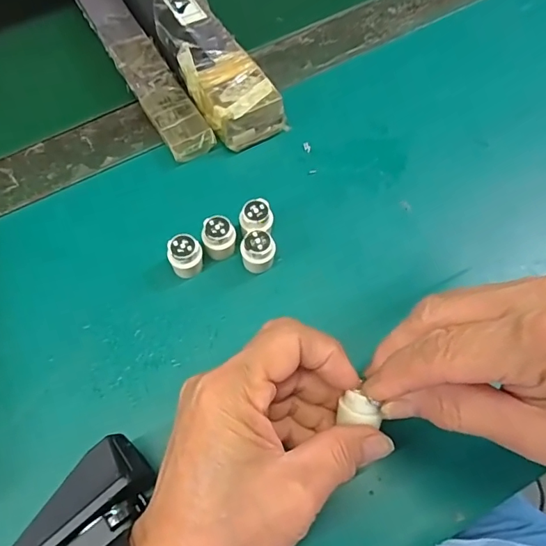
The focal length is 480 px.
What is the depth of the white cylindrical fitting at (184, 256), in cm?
30.4
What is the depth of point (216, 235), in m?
0.299
